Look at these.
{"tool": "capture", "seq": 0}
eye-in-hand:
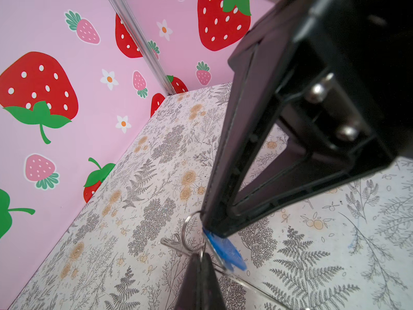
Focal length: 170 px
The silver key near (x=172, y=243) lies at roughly 316mm from the camera.
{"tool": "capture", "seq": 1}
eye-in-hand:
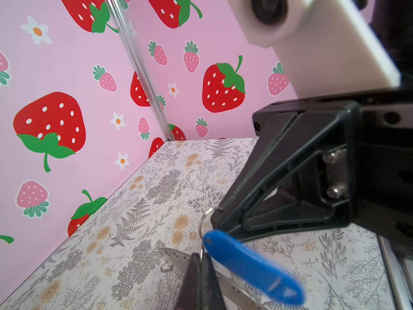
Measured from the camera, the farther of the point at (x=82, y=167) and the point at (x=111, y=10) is the point at (x=111, y=10).
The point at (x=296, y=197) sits 115mm from the camera.
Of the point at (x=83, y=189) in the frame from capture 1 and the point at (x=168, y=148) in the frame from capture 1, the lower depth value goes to the point at (x=83, y=189) in the frame from capture 1.
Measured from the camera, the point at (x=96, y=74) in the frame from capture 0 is 578mm away.
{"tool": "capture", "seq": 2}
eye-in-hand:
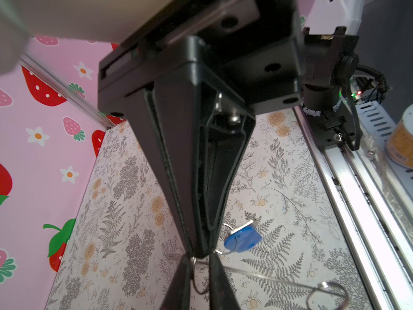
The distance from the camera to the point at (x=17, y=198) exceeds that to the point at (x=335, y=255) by 210mm.
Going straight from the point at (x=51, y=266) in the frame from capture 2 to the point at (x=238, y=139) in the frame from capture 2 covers 703mm.
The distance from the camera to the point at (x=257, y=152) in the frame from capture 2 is 397mm.
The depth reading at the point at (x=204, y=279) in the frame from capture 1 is 71mm.
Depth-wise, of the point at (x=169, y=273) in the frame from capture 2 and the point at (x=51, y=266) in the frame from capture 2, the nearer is the point at (x=169, y=273) in the frame from capture 2.
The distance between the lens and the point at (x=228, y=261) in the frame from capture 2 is 312mm.
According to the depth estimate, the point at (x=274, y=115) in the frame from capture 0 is 62mm from the camera.
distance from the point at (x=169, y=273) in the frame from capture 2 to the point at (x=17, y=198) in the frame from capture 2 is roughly 490mm
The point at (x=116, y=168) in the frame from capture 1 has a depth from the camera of 669mm.
